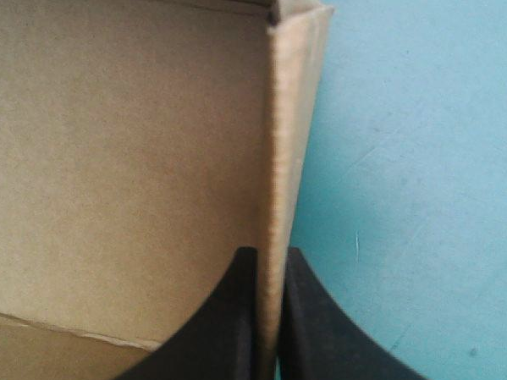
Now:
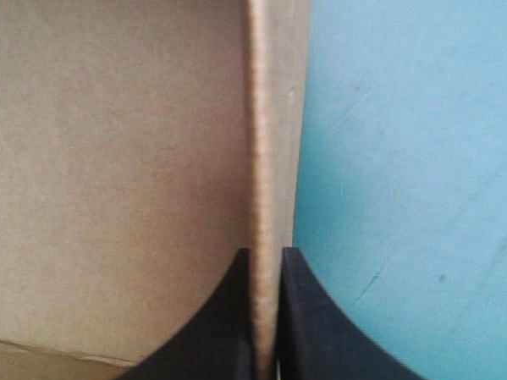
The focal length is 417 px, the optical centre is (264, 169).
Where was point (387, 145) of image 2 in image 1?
[410, 196]
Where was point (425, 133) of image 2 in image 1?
[455, 183]
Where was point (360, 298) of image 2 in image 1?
hidden
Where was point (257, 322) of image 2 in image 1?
moved
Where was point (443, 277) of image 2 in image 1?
[473, 350]
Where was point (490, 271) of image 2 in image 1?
out of view
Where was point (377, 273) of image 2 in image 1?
[396, 342]
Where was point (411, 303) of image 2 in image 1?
[435, 379]
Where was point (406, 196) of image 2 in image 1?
[432, 255]
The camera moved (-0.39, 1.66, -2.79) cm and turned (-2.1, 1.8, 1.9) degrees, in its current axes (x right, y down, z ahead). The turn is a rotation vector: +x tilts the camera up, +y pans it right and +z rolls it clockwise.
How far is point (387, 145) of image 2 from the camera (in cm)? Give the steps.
Same point in image 1: (410, 196)
Lens distortion: small
Without the rotation = (410, 196) rotated by (2.1, -1.8, -1.9) degrees = (396, 176)
Disparity in y = 176 − 145 = 31 px
Pixels from centre = 176 − 169 = 7 px
Depth = (focal length × move down − pixels from centre × move ahead) / disparity = (417 × 1.66 − 7 × (-2.79)) / 31 = (692.22 − (-19.53)) / 31 = 711.75 / 31 = 23.0 cm
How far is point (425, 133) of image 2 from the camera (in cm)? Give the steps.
Same point in image 1: (455, 183)
Lens distortion: small
Without the rotation = (455, 183) rotated by (2.1, -1.8, -1.9) degrees = (439, 162)
Disparity in y = 162 − 133 = 29 px
Pixels from centre = 162 − 169 = -7 px
Depth = (focal length × move down − pixels from centre × move ahead) / disparity = (417 × 1.66 − (-7) × (-2.79)) / 29 = (692.22 − 19.53) / 29 = 672.69 / 29 = 23.2 cm
